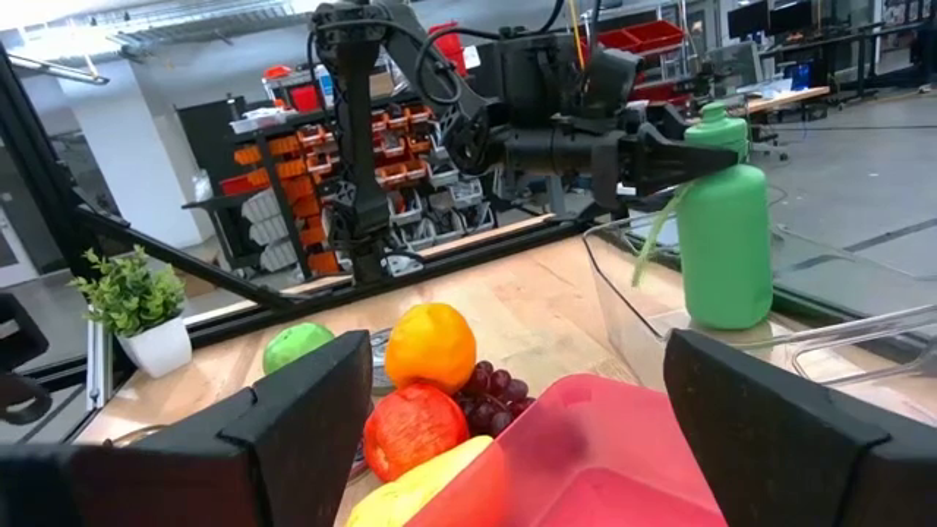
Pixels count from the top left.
Suppose the green apple is slid to the left in the camera's view while the gripper stays still. Relative to the gripper, is the green apple moving toward it or away from it? away from it
To shift the view from the green bottle near (723, 232) toward the green apple, should the camera pan left or right? left
If the orange near (431, 346) were spun around to face directly toward the green bottle near (723, 232), which side of the picture would it be facing, right or left? right
